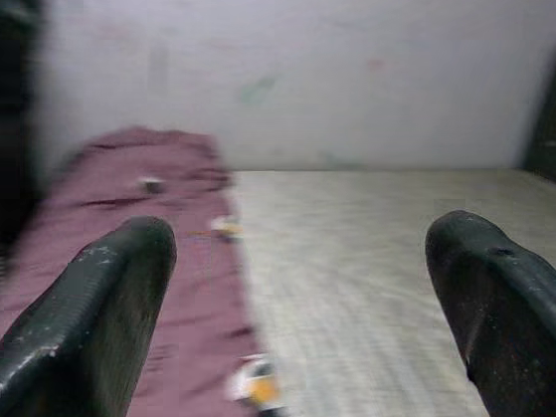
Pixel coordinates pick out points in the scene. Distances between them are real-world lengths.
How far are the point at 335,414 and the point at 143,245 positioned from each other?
529 millimetres

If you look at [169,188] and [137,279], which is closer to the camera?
[137,279]

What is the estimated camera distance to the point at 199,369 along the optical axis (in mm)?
558

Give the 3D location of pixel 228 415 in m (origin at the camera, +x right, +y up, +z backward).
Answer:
(-0.062, -0.256, -0.496)

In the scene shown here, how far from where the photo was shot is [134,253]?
7.8 cm

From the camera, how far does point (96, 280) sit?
0.220ft

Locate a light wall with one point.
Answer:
(334, 66)

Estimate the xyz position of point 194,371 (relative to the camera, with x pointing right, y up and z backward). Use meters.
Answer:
(-0.116, -0.226, -0.556)

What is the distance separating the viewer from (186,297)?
27.89 inches

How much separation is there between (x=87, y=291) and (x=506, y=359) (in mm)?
71

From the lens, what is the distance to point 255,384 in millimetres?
541

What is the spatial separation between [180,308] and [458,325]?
64.4cm

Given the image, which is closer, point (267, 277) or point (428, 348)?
point (428, 348)

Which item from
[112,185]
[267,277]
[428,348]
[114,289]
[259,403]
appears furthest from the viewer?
[112,185]

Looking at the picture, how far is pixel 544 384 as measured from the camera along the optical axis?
6.1 centimetres

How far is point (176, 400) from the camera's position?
511 millimetres

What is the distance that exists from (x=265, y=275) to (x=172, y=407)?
35.3 cm

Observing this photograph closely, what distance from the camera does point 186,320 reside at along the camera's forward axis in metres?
0.65
